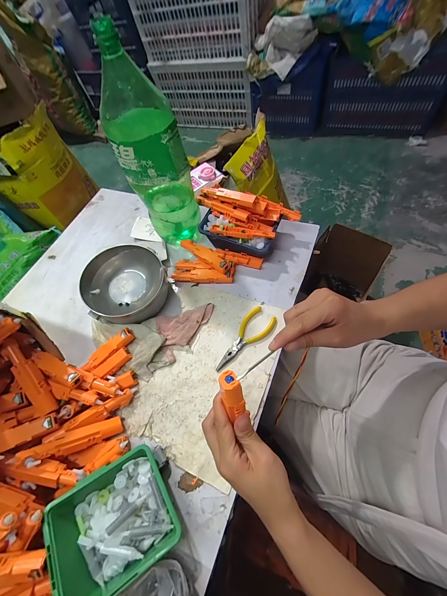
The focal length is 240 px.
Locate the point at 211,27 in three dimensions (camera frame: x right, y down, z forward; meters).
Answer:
(-0.062, -1.377, 1.269)

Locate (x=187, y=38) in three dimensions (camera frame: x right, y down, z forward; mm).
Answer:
(-199, -1421, 1364)

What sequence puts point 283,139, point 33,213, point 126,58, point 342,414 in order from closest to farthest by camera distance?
point 126,58, point 342,414, point 33,213, point 283,139

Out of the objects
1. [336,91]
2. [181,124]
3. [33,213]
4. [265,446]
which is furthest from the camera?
[181,124]

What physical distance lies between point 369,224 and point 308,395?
114.0 cm

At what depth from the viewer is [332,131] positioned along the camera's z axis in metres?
1.57

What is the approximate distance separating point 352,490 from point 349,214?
1293 millimetres

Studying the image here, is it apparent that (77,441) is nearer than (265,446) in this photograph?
No

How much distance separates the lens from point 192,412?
0.36 m

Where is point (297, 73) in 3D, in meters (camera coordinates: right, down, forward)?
(0.390, -1.169, 1.294)

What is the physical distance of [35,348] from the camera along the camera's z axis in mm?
373

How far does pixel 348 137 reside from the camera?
1545 mm

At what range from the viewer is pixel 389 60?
1.17 meters

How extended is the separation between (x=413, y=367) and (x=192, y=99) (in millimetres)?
2010

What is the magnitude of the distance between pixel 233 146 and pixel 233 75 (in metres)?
1.09

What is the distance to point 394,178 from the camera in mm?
1352

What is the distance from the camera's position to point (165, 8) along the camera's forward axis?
4.184 feet

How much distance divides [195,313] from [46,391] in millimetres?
244

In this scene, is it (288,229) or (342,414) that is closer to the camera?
(342,414)

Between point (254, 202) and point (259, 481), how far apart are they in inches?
16.09

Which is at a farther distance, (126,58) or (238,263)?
(238,263)

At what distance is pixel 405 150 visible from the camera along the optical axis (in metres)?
1.40

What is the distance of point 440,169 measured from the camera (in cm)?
130.4
